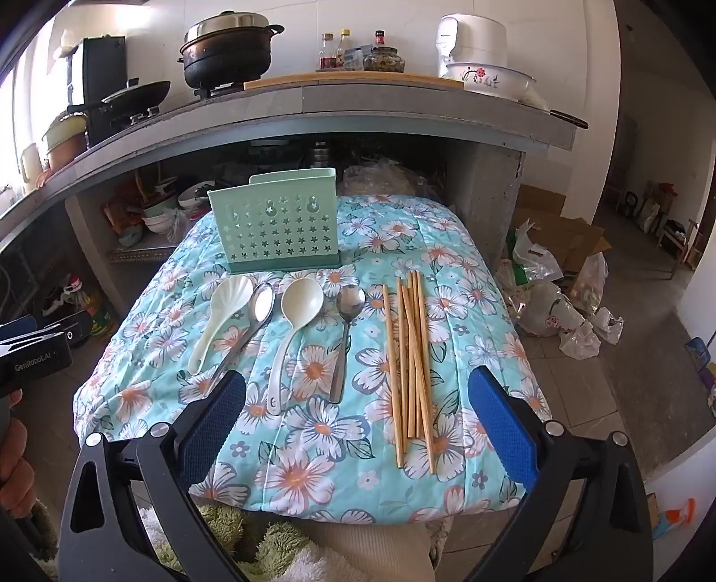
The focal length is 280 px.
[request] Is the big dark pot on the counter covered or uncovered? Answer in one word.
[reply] Covered
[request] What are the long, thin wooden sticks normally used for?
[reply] Picking up food
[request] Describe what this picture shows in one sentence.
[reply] A kitchen with a table covered in a blue floral cloth, on which a green perforated holder, four spoons and ladles, and some wooden chopsticks are laid out in front of a curved counter with cookware on it.
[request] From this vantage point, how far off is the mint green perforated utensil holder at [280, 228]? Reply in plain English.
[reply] Maybe 14.9 in.
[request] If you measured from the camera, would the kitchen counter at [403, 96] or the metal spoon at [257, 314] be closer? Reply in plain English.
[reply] Pretty sure it's the metal spoon.
